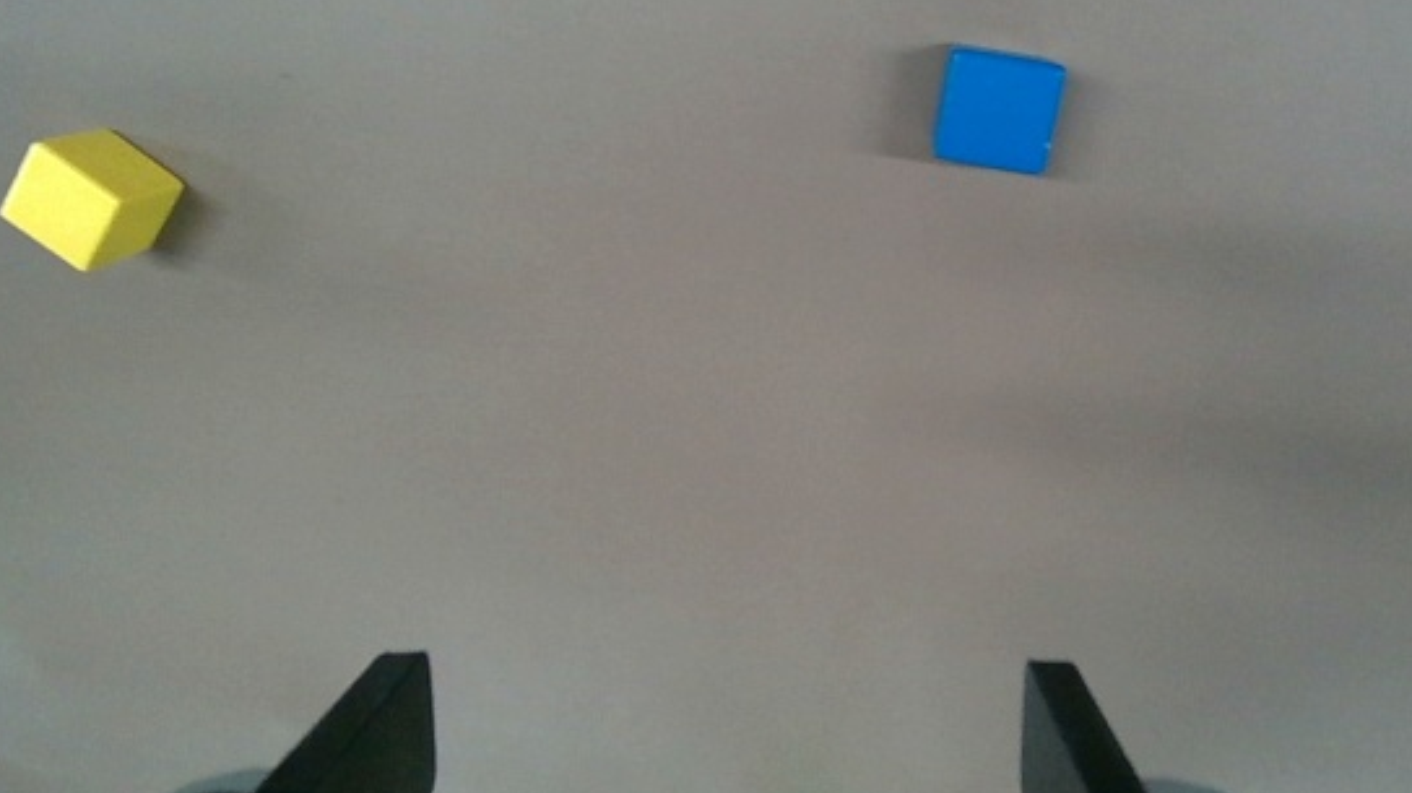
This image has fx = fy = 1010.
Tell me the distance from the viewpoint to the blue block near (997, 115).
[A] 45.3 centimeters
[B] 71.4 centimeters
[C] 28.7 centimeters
A
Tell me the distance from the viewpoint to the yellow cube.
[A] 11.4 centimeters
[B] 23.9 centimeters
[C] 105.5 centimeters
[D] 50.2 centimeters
D
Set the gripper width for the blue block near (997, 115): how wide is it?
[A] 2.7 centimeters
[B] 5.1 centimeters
B
